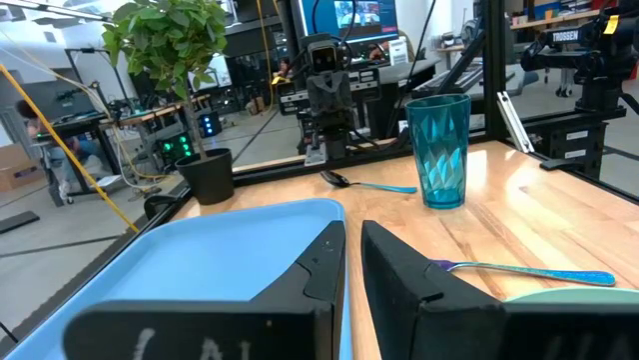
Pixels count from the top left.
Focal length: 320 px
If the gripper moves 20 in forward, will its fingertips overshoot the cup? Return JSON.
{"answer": true}
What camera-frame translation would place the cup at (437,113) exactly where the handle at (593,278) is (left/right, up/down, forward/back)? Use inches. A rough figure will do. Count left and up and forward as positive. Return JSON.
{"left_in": -4, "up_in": -7, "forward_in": -5}
